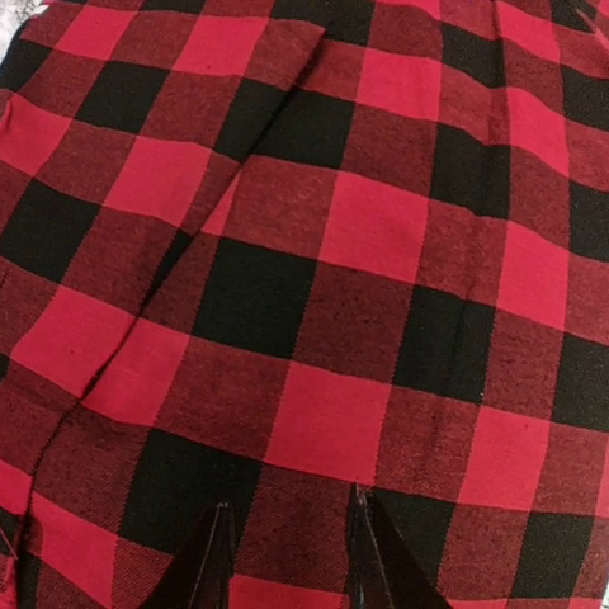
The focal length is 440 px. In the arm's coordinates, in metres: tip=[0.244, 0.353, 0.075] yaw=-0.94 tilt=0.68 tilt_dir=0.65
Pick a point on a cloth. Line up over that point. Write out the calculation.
Cloth: at (263, 256)
Spot straight below the gripper: (279, 486)
Gap right in the image ≈ -0.005 m
Gap up in the image ≈ 0.084 m
Image right, in the arm's axes = (cos(yaw), sin(yaw)) = (cos(-0.94), sin(-0.94)) = (0.590, -0.808)
Image up, in the arm's axes = (-sin(yaw), cos(yaw)) = (0.808, 0.590)
Move = gap right × image right + gap up × image up = -0.005 × (0.590, -0.808) + 0.084 × (0.808, 0.590) = (0.065, 0.054) m
Target = tip + move = (0.244, 0.353) + (0.065, 0.054) = (0.309, 0.407) m
Distance to move = √(0.065² + 0.054²) = 0.085 m
Already lined up (within 0.02 m)? 0.085 ≥ 0.02, so no
